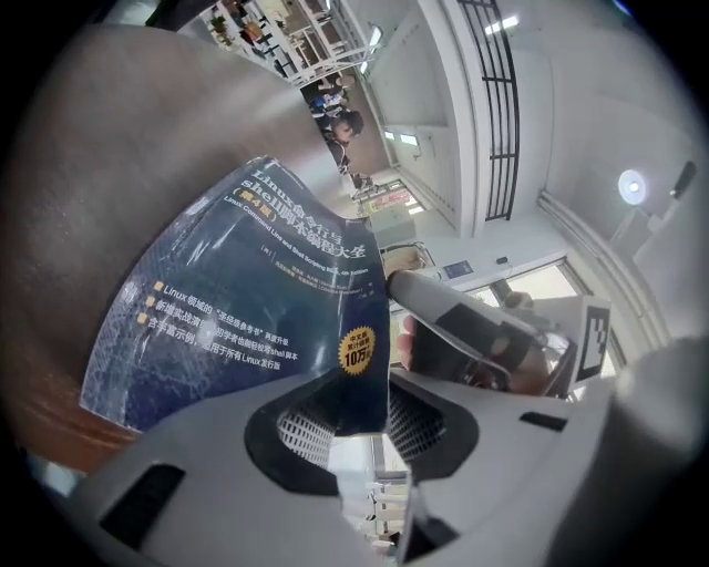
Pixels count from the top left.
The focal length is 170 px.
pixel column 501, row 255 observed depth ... 2.426 m
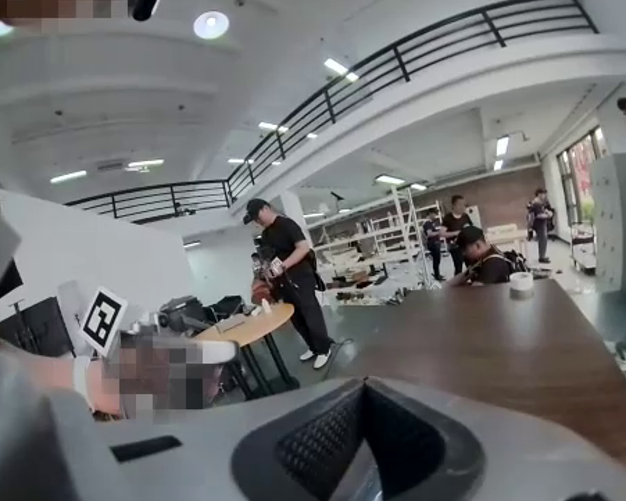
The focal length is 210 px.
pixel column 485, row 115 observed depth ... 2.107 m
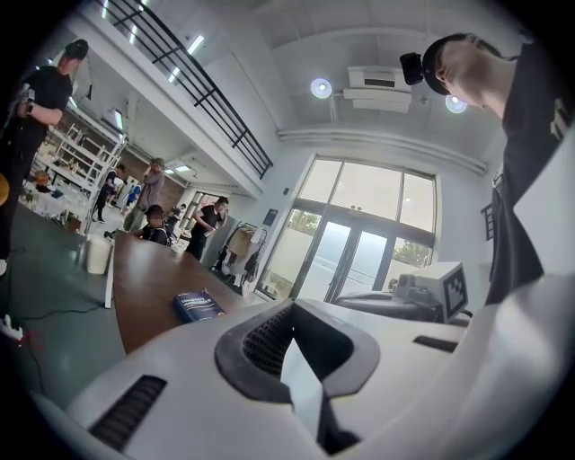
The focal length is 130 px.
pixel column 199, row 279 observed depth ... 0.863 m
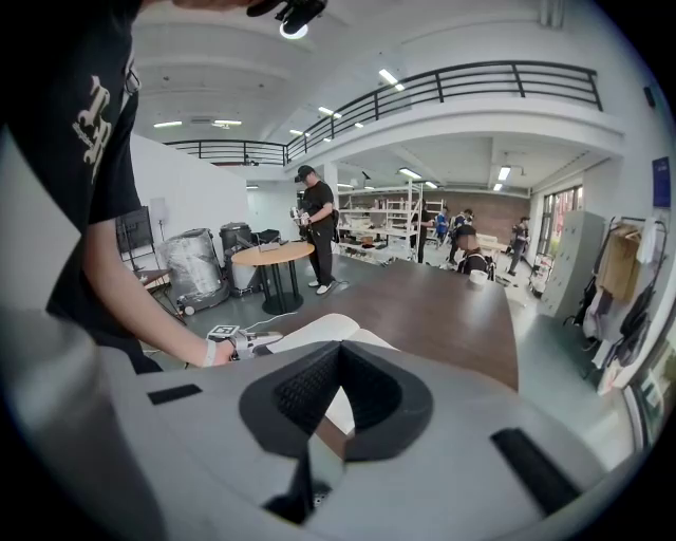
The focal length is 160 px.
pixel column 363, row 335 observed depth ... 0.481 m
